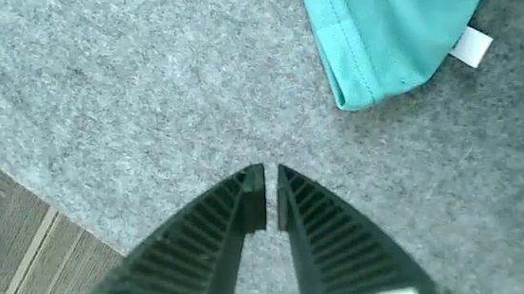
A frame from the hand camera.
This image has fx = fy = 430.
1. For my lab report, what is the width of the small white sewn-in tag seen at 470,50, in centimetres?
About 1.2 cm, judging by the image.
